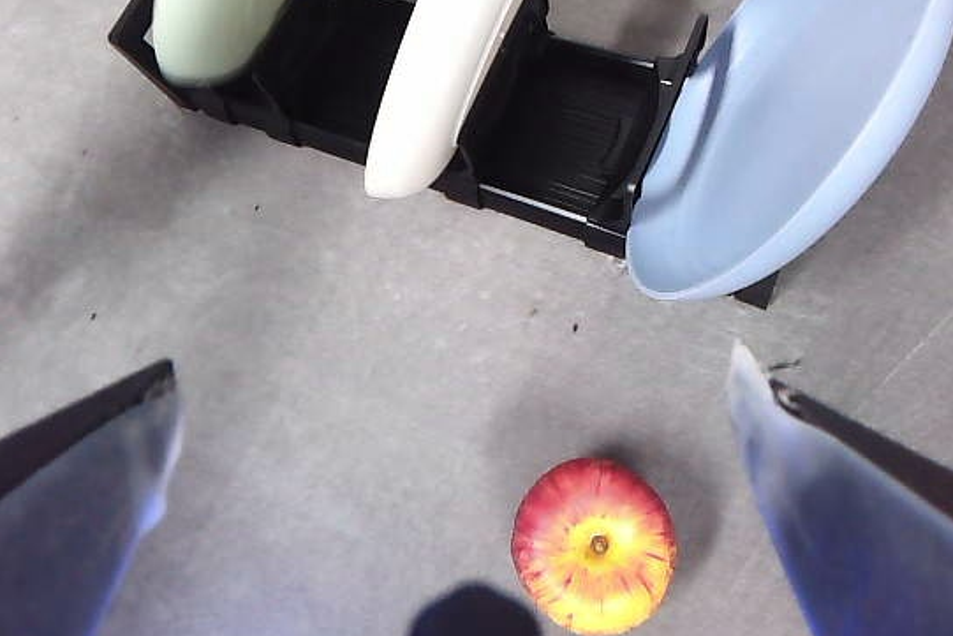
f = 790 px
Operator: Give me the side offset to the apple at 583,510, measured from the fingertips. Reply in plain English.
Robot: Roughly 1.3 cm right.
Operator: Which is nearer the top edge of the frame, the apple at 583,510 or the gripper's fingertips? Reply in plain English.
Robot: The gripper's fingertips are nearer the top of the frame than the apple at 583,510.
